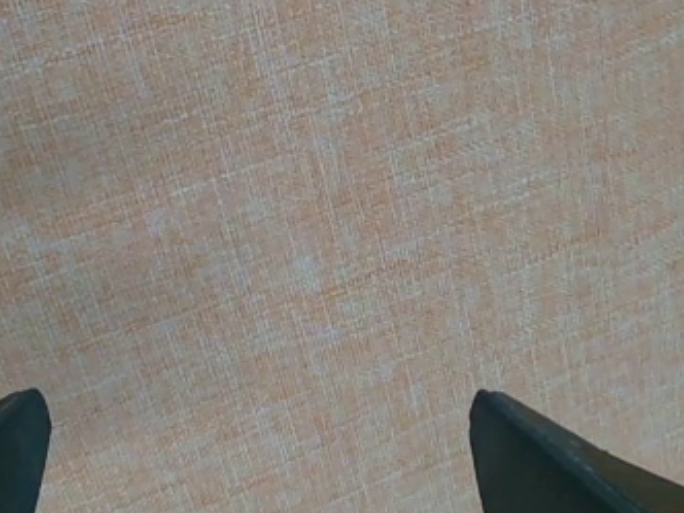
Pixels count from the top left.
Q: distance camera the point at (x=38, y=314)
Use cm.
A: About 23 centimetres.
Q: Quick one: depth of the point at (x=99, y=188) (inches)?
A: About 9 inches.
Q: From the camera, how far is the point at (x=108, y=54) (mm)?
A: About 224 millimetres.
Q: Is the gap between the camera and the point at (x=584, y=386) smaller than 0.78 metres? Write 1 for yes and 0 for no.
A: 1
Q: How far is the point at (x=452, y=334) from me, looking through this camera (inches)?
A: About 11 inches.
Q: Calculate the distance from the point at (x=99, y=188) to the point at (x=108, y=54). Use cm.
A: About 4 centimetres.
